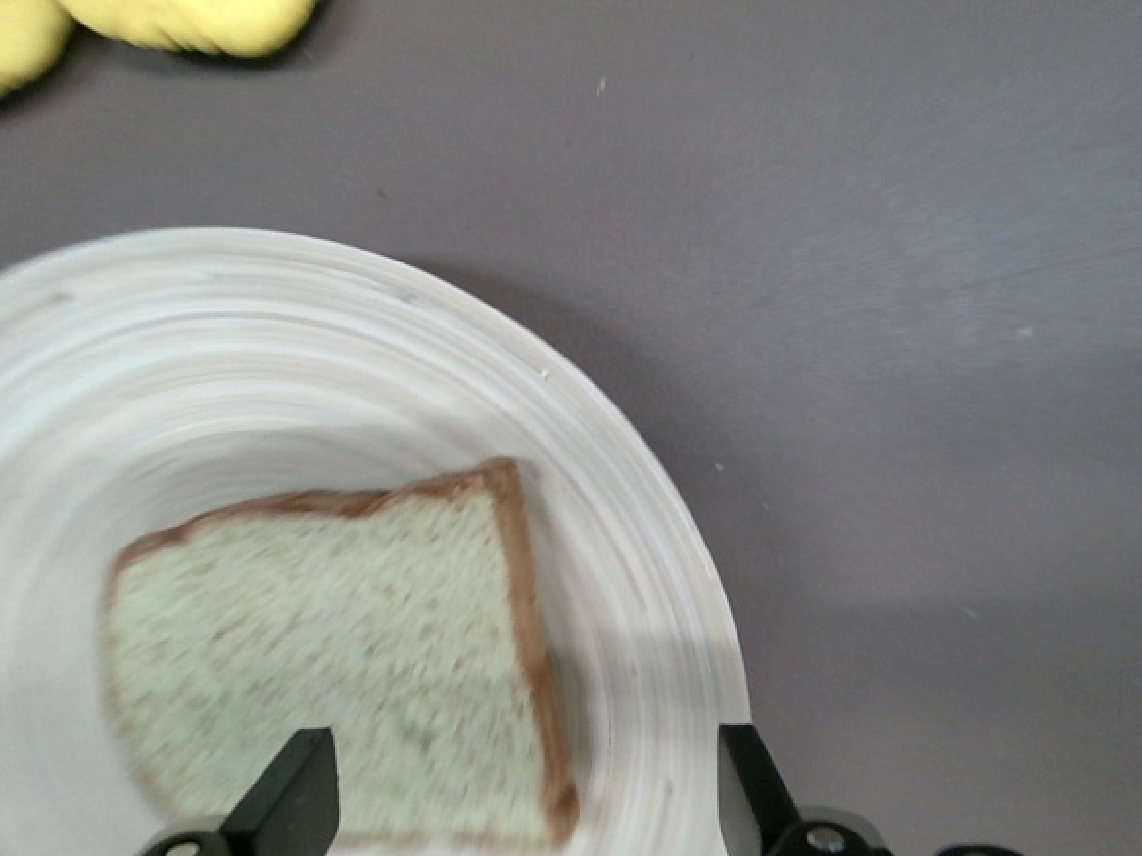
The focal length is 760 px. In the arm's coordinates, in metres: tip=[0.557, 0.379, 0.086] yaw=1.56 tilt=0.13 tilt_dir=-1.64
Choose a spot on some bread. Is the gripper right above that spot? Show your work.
Bread: pixel (373, 616)
Spot straight below the gripper: (564, 656)
Error right in the image ≈ -0.053 m
Error up in the image ≈ 0.014 m
Image right, in the arm's axes = (cos(yaw), sin(yaw)) = (cos(1.56), sin(1.56)) = (0.011, 1.000)
Image up, in the arm's axes = (-sin(yaw), cos(yaw)) = (-1.000, 0.011)
Move = error right * image right + error up * image up = -0.053 * (0.011, 1.000) + 0.014 * (-1.000, 0.011) = (-0.015, -0.053) m
New position = tip + move = (0.557, 0.379) + (-0.015, -0.053) = (0.542, 0.326) m
Length of the move = sqrt((-0.015)^2 + (-0.053)^2) = 0.055 m
Lined up (within 0.02 m)? 0.055 >= 0.02, so no
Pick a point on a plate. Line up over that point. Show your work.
Plate: pixel (143, 380)
Spot straight below the gripper: (564, 656)
Error right in the image ≈ -0.121 m
Error up in the image ≈ 0.082 m
Image right, in the arm's axes = (cos(yaw), sin(yaw)) = (cos(1.56), sin(1.56)) = (0.011, 1.000)
Image up, in the arm's axes = (-sin(yaw), cos(yaw)) = (-1.000, 0.011)
Move = error right * image right + error up * image up = -0.121 * (0.011, 1.000) + 0.082 * (-1.000, 0.011) = (-0.083, -0.120) m
New position = tip + move = (0.557, 0.379) + (-0.083, -0.120) = (0.474, 0.259) m
Length of the move = sqrt((-0.083)^2 + (-0.120)^2) = 0.146 m
Lined up before the move (within 0.02 m)? 0.146 >= 0.02, so no
